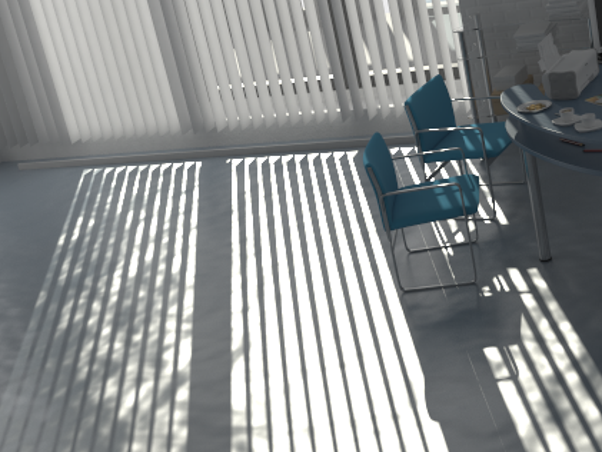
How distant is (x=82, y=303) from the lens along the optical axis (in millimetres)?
7213

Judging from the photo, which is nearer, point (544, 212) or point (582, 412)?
point (582, 412)

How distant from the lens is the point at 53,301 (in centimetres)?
735

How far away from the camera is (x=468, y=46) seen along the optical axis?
26.9ft

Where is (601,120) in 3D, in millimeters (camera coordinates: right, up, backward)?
(1287, 450, -5417)

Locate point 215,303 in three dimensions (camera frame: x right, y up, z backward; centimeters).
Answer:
(-46, -42, -681)

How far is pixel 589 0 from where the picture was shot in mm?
6496

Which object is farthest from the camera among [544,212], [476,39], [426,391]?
[476,39]

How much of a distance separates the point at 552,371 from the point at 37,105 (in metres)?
5.75

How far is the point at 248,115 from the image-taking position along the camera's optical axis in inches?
364

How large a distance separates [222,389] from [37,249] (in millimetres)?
2773

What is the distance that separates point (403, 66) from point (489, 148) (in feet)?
5.69

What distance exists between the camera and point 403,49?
336 inches

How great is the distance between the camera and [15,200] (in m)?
9.33

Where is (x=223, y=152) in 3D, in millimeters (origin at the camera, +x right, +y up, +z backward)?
(-560, 535, -9234)

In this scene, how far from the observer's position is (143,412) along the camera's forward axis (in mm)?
5838

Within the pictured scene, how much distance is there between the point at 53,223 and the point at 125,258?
1.11m

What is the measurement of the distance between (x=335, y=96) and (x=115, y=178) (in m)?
1.72

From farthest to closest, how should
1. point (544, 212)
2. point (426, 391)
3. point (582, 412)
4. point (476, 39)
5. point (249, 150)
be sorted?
point (249, 150)
point (476, 39)
point (544, 212)
point (426, 391)
point (582, 412)

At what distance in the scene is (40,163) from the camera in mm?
9955

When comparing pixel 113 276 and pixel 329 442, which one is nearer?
pixel 329 442

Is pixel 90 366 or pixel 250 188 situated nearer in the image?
pixel 90 366

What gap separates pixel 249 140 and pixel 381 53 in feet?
3.83
